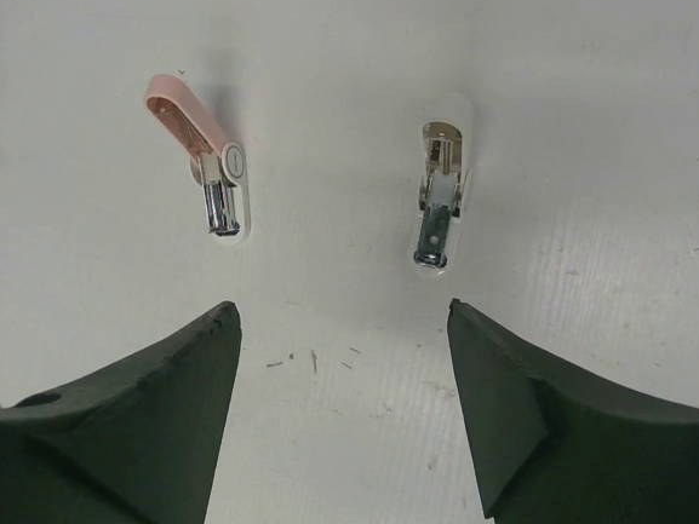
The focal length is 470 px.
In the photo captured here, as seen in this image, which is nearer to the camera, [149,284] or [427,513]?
[427,513]

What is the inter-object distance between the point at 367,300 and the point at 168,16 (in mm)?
237

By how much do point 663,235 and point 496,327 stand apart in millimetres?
181

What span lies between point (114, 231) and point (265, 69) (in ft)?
0.54

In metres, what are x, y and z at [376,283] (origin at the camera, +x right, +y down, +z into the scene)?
(0.017, 0.014, 0.294)

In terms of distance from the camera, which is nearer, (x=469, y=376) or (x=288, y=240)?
(x=469, y=376)

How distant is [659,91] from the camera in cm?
23.9

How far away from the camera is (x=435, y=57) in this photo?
270mm

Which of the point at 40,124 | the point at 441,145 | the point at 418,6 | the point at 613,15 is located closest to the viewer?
the point at 441,145

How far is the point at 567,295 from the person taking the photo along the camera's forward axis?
0.26m

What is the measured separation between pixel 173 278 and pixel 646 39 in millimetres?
322

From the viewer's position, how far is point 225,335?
0.13 meters

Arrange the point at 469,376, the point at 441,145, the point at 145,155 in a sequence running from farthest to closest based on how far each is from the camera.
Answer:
the point at 145,155 → the point at 441,145 → the point at 469,376

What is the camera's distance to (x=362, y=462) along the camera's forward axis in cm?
30.9

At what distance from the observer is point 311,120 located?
296 millimetres

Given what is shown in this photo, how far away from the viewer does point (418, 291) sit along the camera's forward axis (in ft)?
0.94

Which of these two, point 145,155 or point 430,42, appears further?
point 145,155

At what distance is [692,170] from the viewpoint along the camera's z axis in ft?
0.78

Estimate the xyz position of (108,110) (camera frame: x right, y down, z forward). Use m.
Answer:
(-0.177, -0.111, 0.341)

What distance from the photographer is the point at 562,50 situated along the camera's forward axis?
0.25 m

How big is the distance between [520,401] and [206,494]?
78 mm

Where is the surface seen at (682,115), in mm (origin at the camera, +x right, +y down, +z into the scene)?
(170, -75, 237)

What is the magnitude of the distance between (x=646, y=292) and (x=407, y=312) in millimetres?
130
